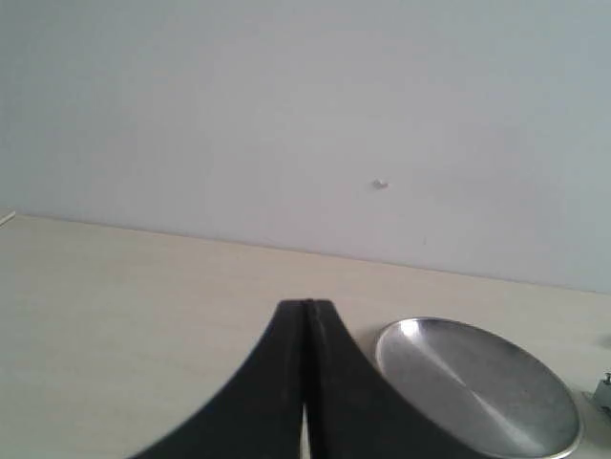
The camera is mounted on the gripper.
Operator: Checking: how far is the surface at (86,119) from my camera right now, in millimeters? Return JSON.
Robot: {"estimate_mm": 624}
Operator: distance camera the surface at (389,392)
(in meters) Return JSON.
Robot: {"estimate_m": 0.077}
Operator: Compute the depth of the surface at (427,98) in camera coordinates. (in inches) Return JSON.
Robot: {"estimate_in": 24.4}
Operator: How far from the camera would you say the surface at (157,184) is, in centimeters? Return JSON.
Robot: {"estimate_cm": 66.3}
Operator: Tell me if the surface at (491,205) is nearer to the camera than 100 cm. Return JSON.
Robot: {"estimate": true}
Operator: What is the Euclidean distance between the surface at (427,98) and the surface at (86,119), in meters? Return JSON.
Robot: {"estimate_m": 0.449}
